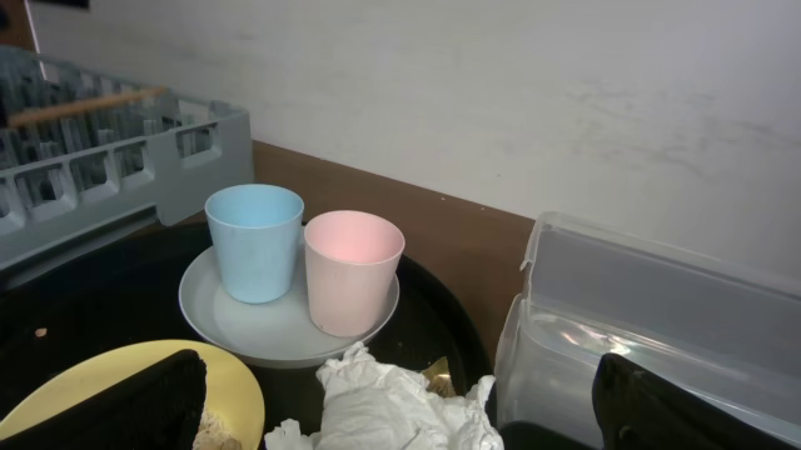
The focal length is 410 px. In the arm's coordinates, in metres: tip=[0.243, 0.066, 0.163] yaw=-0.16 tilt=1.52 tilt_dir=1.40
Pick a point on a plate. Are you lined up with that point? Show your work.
Plate: at (234, 400)
Where the gripper would land if it went straight down: below the image
Offset right in the image ≈ -0.077 m
Offset up in the image ≈ 0.092 m
Image right, in the arm's axes = (cos(yaw), sin(yaw)) = (cos(-0.16), sin(-0.16)) = (0.987, -0.159)
Image up, in the arm's axes = (-sin(yaw), cos(yaw)) = (0.159, 0.987)
Move = offset right · image right + offset up · image up = -0.077 · (0.987, -0.159) + 0.092 · (0.159, 0.987) = (-0.061, 0.103) m
Target = tip + move = (0.243, 0.066) + (-0.061, 0.103) = (0.182, 0.169) m
Distance to move = √((-0.061)² + 0.103²) = 0.120 m
Lined up (within 0.02 m)? 0.120 ≥ 0.02, so no
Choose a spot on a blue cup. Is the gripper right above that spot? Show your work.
Blue cup: at (254, 211)
Where the gripper would land if it went straight down: below the image
Offset right in the image ≈ -0.113 m
Offset up in the image ≈ 0.250 m
Image right, in the arm's axes = (cos(yaw), sin(yaw)) = (cos(-0.16), sin(-0.16)) = (0.987, -0.159)
Image up, in the arm's axes = (-sin(yaw), cos(yaw)) = (0.159, 0.987)
Move = offset right · image right + offset up · image up = -0.113 · (0.987, -0.159) + 0.250 · (0.159, 0.987) = (-0.072, 0.265) m
Target = tip + move = (0.243, 0.066) + (-0.072, 0.265) = (0.171, 0.331) m
Distance to move = √((-0.072)² + 0.265²) = 0.275 m
Lined up (within 0.02 m)? 0.275 ≥ 0.02, so no
